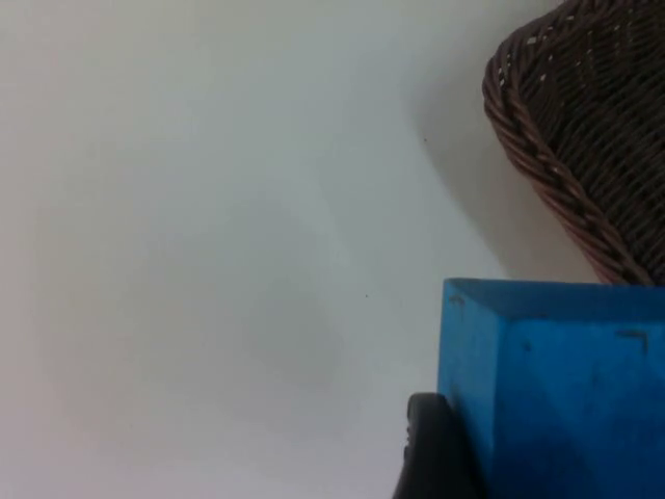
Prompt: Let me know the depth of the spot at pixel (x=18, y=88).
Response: 14.3 inches

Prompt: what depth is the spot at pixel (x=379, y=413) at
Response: 12.2 inches

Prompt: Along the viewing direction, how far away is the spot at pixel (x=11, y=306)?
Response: 13.0 inches

